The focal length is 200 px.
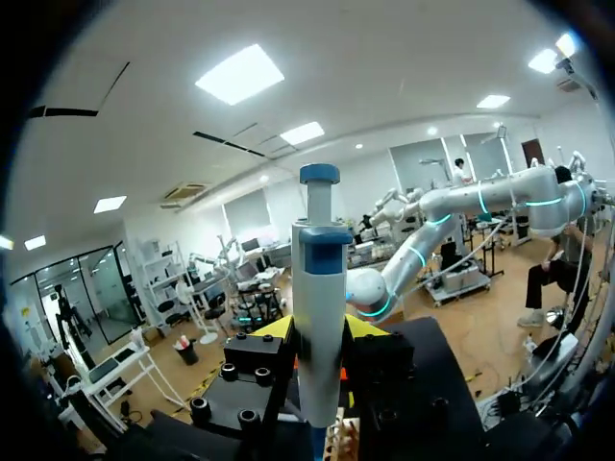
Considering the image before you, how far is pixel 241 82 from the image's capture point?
1221 millimetres

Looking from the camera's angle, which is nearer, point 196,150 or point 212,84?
point 212,84

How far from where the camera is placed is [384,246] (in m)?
1.974

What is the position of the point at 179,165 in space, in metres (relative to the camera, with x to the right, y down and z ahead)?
(-2.037, -1.105, 2.363)

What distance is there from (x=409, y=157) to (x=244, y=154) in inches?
160.76

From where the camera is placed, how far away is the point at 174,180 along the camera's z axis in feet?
8.947

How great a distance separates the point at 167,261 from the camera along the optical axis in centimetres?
385.8

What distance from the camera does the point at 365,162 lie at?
16.209ft

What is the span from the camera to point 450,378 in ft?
1.358

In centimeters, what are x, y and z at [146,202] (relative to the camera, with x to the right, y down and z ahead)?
(-338.5, -76.0, 294.4)

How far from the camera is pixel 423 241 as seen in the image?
588 mm

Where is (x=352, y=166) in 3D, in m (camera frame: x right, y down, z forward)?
(0.911, -1.918, 5.014)

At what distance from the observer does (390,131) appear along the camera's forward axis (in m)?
3.422

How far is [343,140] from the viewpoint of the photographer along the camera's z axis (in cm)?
351.6

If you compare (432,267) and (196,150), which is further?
(432,267)

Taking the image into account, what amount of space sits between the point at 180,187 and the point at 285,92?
2.812m

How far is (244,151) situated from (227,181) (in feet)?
4.698

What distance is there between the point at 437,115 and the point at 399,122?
2.898ft

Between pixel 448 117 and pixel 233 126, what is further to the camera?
pixel 448 117

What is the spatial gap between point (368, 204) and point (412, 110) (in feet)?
8.867

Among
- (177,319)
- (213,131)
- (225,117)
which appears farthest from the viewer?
(177,319)

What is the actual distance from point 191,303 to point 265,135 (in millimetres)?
3128

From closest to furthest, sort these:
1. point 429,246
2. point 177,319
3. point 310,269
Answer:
1. point 310,269
2. point 429,246
3. point 177,319
